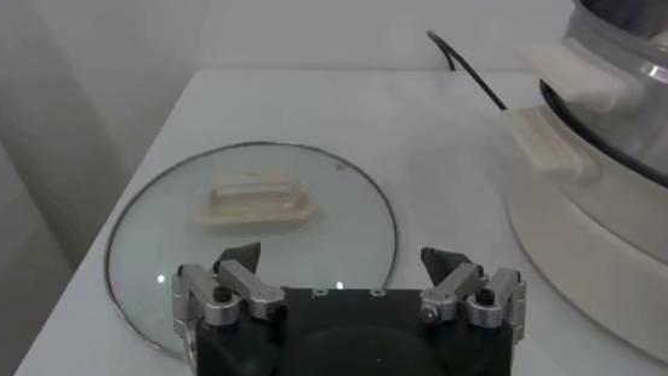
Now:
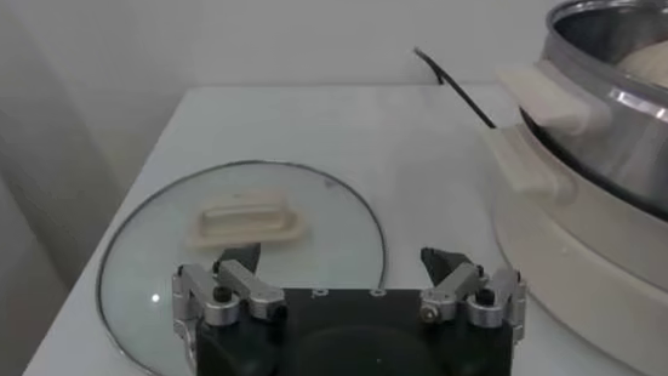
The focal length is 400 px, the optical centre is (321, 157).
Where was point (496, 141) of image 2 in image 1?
[515, 122]
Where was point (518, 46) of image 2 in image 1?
[533, 33]
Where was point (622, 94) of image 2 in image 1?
[655, 68]
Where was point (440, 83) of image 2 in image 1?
[452, 68]
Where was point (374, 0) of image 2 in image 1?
out of view
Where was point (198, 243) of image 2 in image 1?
[208, 221]
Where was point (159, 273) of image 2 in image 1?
[166, 253]
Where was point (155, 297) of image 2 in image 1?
[161, 278]
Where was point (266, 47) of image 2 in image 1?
[276, 30]
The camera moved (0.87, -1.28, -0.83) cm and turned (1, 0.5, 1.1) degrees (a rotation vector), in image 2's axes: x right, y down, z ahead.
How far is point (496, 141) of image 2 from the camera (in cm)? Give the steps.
In image 1: (515, 122)
Lens distortion: small
Corrected for the turn = (515, 122) rotated by (-1, -0.5, -1.1) degrees = (510, 125)
Disparity in y = 125 - 141 = -16 px
Pixels from centre = 125 - 157 = -32 px
Depth = (focal length * move down - pixels from centre * move ahead) / disparity = (400 * (-1.28) - (-32) * (-0.83)) / (-16) = (-512 - 26.56) / (-16) = -538.56 / (-16) = 33.7 cm
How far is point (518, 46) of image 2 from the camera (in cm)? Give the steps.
In image 1: (533, 33)
Lens distortion: small
Corrected for the turn = (533, 33) rotated by (-1, -0.5, -1.1) degrees = (525, 37)
Disparity in y = 37 - 46 = -9 px, too small to triangulate
Depth ≈ 67.7 cm
